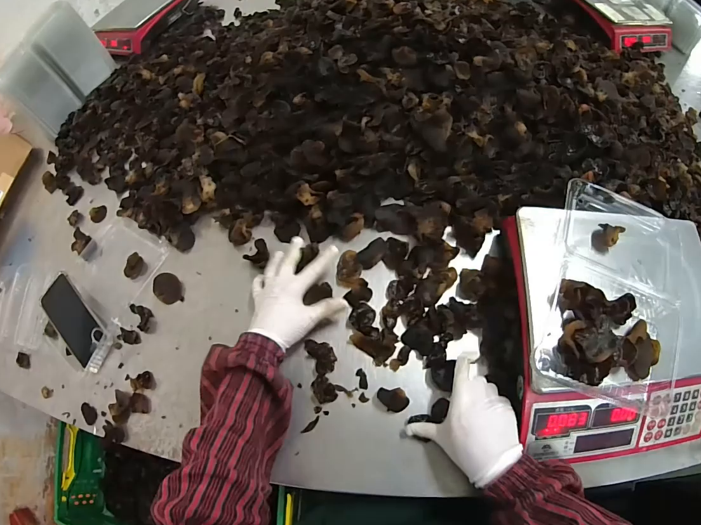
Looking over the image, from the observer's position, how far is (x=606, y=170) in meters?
0.481

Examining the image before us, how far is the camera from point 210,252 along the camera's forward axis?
22.68 inches

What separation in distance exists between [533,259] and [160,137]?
27.34 inches

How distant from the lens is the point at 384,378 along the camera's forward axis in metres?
0.474

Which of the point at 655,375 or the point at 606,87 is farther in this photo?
the point at 606,87

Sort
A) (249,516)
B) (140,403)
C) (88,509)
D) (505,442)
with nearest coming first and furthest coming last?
(249,516) → (505,442) → (140,403) → (88,509)

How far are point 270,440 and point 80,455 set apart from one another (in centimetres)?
76.7

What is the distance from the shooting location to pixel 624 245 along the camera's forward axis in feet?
1.330

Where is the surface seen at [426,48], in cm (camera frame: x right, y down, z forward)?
(11.5, -34.2, 54.5)

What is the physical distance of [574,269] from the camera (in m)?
0.398

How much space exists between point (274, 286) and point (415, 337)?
7.41 inches

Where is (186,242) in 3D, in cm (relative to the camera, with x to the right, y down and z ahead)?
(-26.6, -3.3, 59.1)

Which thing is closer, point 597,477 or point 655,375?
point 655,375

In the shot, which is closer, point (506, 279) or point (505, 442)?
point (505, 442)

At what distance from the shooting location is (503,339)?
18.30 inches

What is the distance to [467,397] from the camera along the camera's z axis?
0.388m

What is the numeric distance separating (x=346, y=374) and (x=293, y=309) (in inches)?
4.22

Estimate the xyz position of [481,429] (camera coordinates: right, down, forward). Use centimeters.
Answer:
(13.3, 17.3, 36.1)

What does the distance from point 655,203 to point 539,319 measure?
13.74 inches

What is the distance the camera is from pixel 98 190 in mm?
698

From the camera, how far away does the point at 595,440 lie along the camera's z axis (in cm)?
36.0

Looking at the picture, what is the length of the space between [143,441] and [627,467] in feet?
2.195

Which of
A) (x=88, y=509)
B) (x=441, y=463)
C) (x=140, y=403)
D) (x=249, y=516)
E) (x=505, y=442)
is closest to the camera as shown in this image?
(x=249, y=516)
